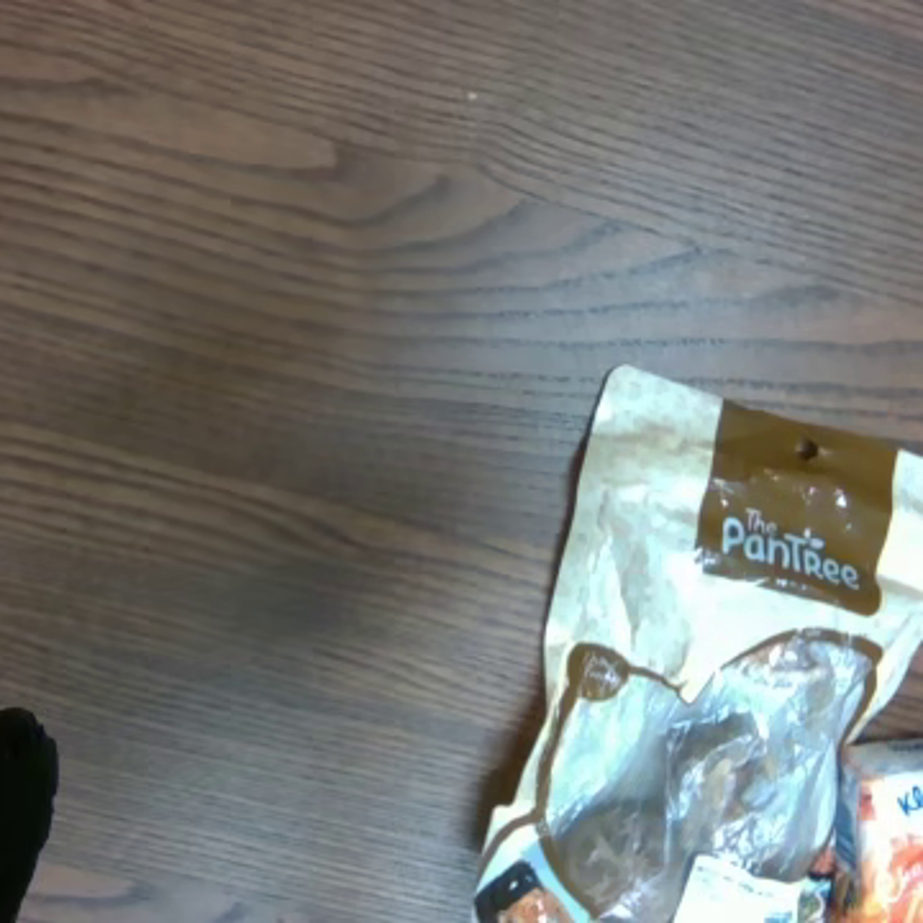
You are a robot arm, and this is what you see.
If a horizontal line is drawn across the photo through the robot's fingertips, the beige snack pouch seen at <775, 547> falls above it.
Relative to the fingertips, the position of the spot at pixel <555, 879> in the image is lower.
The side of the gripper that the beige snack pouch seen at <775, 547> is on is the right.
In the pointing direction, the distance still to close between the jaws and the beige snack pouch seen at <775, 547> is 177 millimeters.
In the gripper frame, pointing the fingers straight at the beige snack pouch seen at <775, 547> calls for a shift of 104 millimeters to the right and 81 millimeters down.
